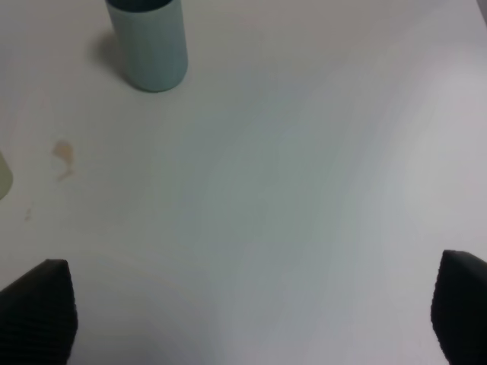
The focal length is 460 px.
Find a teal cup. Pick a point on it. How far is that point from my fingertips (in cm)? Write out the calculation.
Where the fingertips would meet: at (259, 302), depth ≈ 12.0 cm
Teal cup: at (148, 26), depth ≈ 40.0 cm
Ahead = object depth − fingertip depth = 40.0 − 12.0 = 28.0 cm
Right of the fingertips ≈ -8.6 cm
Down from the fingertips ≈ -16.9 cm
Straight-line distance = √(ahead² + right² + down²) = √(28.0² + (-8.6)² + (-16.9)²) = 33.8 cm
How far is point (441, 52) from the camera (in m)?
0.520
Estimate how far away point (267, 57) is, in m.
0.513
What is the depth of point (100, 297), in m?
0.343
